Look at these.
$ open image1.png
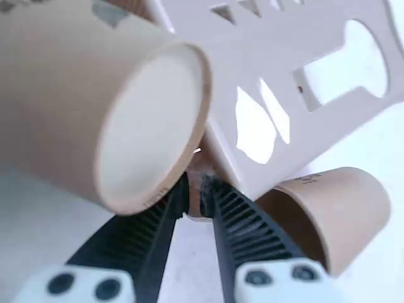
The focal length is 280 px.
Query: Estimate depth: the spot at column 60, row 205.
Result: Depth: 15.9 cm.
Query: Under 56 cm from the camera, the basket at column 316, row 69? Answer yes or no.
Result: yes
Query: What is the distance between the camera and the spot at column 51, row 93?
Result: That's 6.5 cm.
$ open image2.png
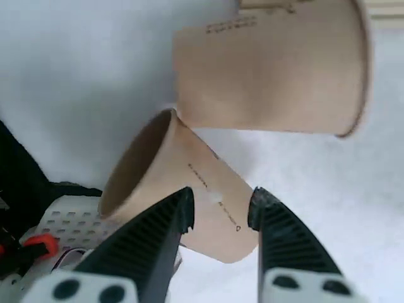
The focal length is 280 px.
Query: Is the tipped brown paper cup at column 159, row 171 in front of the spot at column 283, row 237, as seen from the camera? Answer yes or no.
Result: no
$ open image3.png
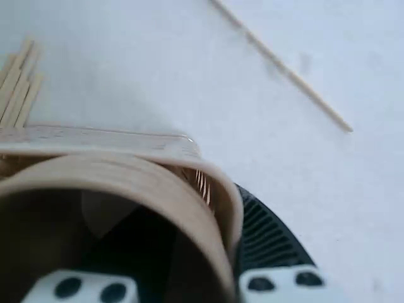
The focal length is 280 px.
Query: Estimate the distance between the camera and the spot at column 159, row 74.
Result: Approximately 20.0 cm.
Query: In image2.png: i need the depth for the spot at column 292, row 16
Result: Depth: 12.3 cm.
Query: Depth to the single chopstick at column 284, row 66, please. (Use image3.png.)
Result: Its depth is about 20.5 cm.
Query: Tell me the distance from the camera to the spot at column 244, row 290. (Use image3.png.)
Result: Depth: 7.4 cm.
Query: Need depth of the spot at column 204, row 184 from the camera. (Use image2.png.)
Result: Maybe 15.0 cm.
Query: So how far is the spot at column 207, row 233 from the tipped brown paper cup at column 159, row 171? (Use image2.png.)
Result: About 4.8 cm, straight-line.
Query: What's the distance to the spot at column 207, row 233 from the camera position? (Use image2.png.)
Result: Approximately 15.7 cm.
